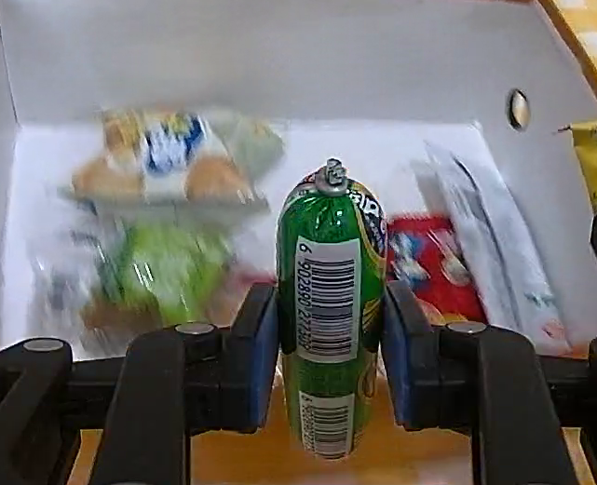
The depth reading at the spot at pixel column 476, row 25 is 36.1 cm.
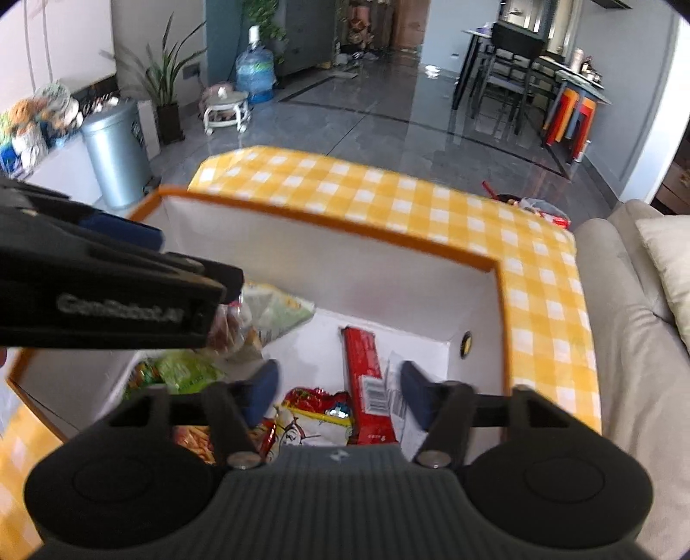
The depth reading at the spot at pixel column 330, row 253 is 25.1 cm.
